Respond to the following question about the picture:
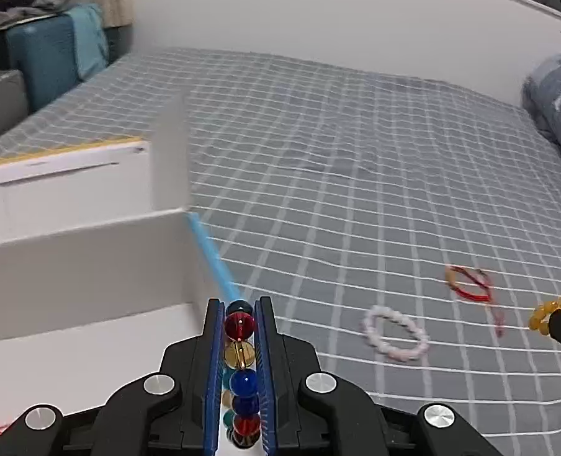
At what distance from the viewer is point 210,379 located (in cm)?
7.9

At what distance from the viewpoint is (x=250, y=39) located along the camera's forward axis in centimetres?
117.3

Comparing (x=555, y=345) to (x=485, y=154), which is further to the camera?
(x=485, y=154)

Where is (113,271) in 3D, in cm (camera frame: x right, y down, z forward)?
(-15.5, 4.1, 32.9)

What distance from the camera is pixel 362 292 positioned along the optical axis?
0.443 metres

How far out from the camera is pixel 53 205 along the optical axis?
1.542ft

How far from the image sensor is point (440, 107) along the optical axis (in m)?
1.018

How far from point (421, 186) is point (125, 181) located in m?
0.533

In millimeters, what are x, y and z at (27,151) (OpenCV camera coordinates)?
(-528, -162, 665)

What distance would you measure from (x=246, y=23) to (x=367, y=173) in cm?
76.7

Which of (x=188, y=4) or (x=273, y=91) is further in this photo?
(x=188, y=4)

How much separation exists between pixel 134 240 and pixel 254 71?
910 mm

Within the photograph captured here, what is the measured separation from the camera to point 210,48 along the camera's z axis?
1.212 meters

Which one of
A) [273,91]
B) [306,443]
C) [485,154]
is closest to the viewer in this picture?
[306,443]

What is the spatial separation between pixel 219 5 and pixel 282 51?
26.8cm

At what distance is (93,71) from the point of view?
1.075 m

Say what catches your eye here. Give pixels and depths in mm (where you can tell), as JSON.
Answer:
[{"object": "open white box", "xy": [42, 262], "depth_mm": 288}, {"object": "multicolour bead bracelet", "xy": [241, 373]}]

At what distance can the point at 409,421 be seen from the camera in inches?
2.74
